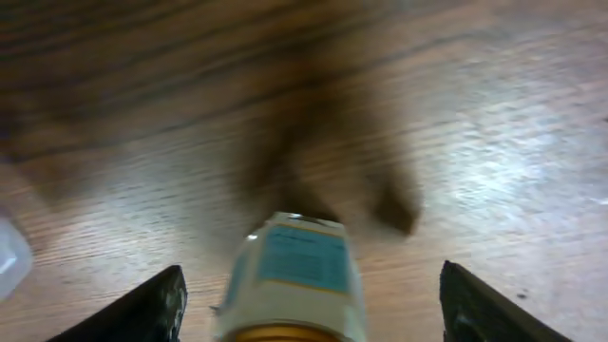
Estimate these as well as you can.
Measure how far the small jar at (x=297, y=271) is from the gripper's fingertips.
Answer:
about 1.5 centimetres
